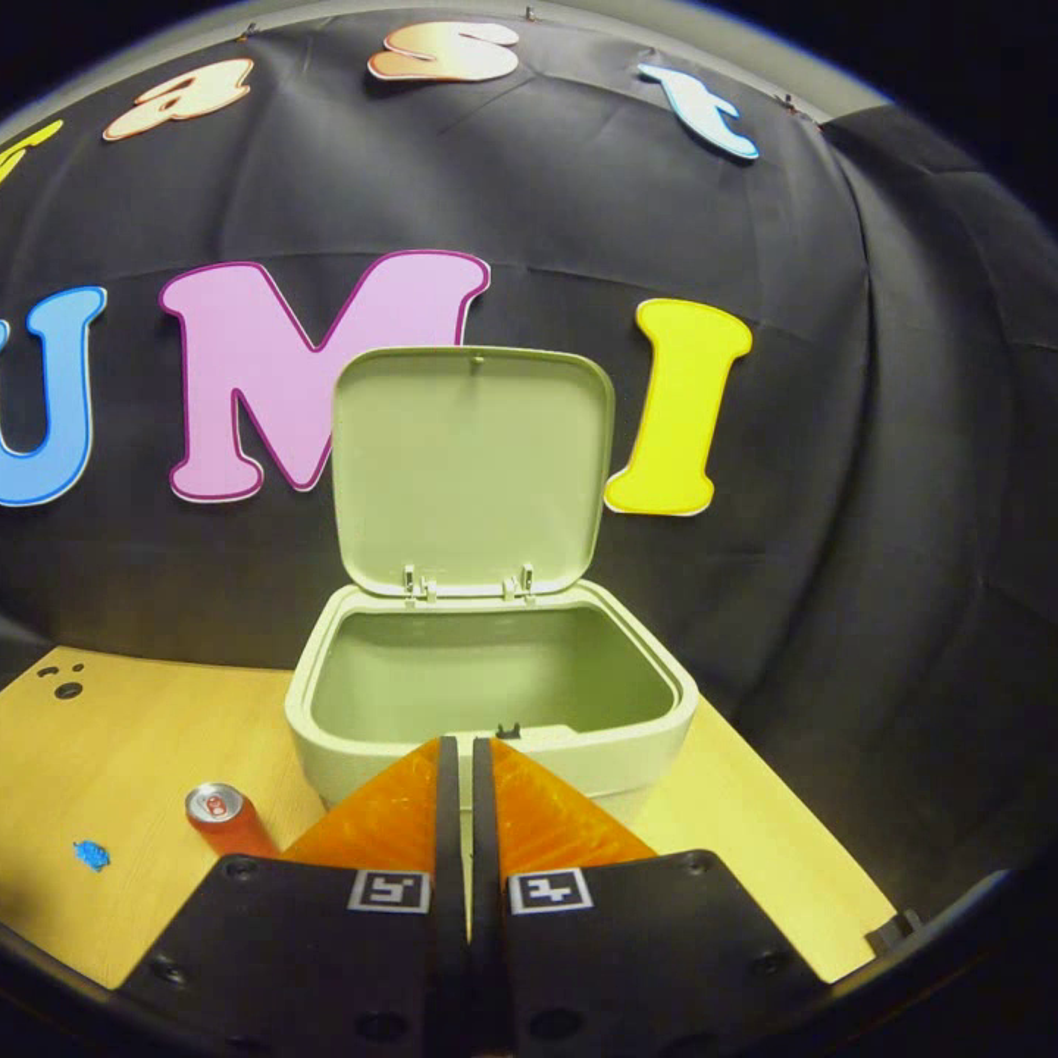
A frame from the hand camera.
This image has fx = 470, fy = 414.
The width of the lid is nineteen centimetres.
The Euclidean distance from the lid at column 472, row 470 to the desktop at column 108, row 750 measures fifty-nine centimetres.
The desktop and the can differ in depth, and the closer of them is the can.
